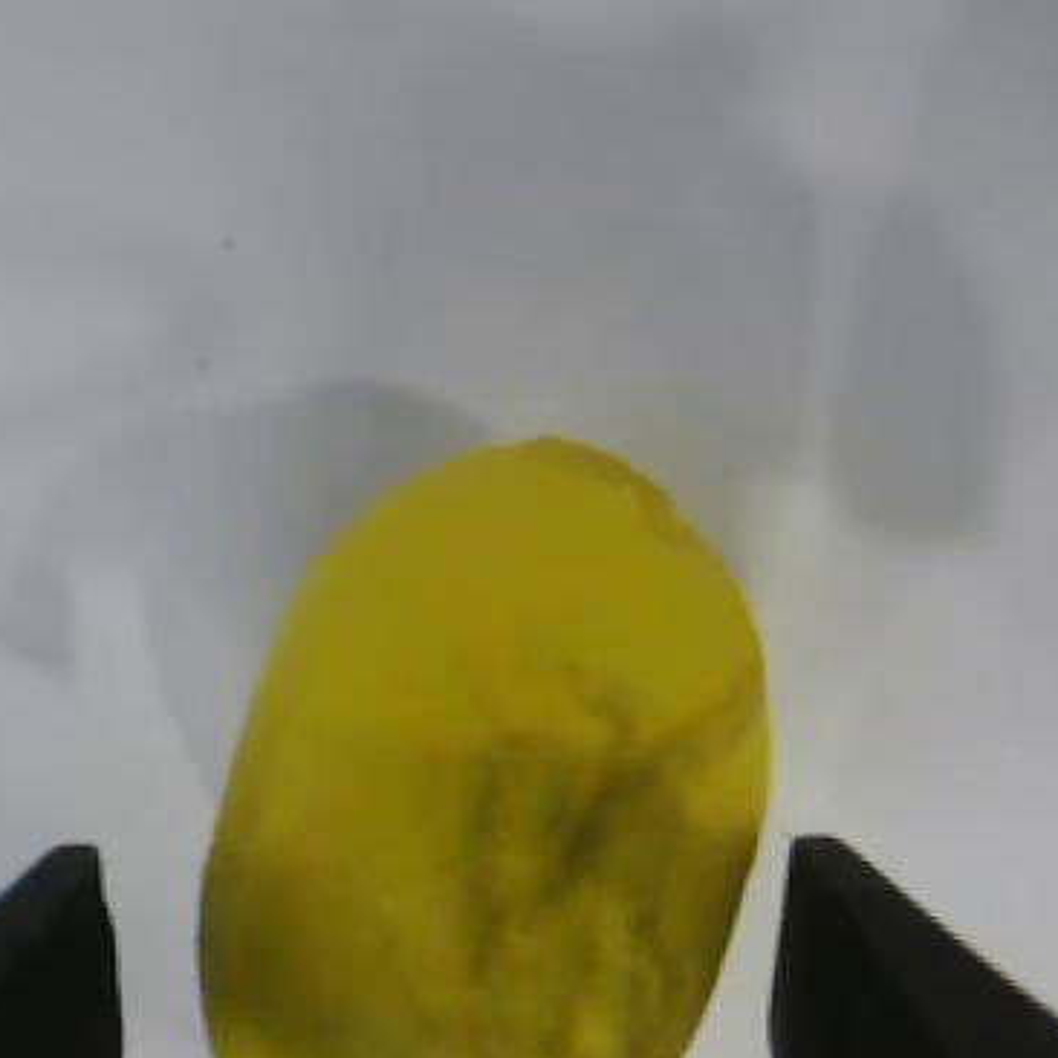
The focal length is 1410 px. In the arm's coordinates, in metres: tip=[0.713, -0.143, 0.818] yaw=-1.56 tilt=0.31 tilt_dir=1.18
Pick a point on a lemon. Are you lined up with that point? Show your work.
Lemon: at (487, 871)
Where the gripper would land: (438, 938)
Offset right in the image ≈ 0.005 m
Offset up in the image ≈ 0.011 m
Image right, in the arm's axes = (cos(yaw), sin(yaw)) = (cos(-1.56), sin(-1.56)) = (0.011, -1.000)
Image up, in the arm's axes = (-sin(yaw), cos(yaw)) = (1.000, 0.011)
Move = offset right × image right + offset up × image up = 0.005 × (0.011, -1.000) + 0.011 × (1.000, 0.011) = (0.011, -0.005) m
Target = tip + move = (0.713, -0.143) + (0.011, -0.005) = (0.724, -0.148) m
Length of the move = √(0.011² + (-0.005)²) = 0.012 m
Lined up (within 0.02 m)? 0.012 < 0.02, so yes
